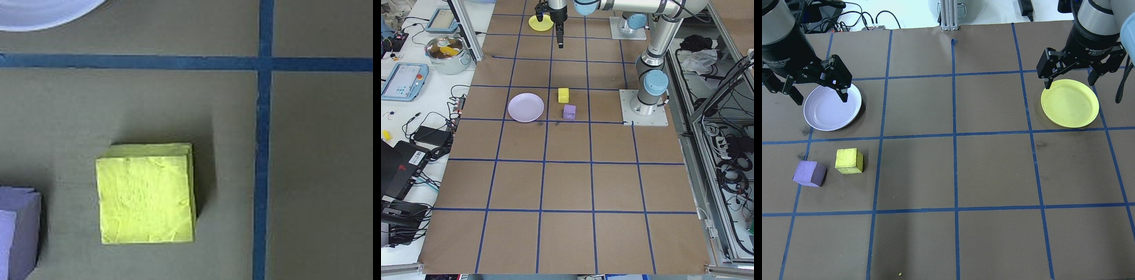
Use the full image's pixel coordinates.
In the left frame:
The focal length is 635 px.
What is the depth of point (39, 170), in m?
0.477
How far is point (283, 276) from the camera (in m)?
0.495
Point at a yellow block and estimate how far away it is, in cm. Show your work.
Location: (144, 198)
Edge pixels: (98, 195), (194, 192)
Apparent size = sqrt((194 - 98)^2 + (195 - 192)^2) = 96 px
Physical size: about 6.4 cm
Depth = focal length * physical size / apparent size = 635 * 6.4 / 96 = 42.3 cm
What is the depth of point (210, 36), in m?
0.455
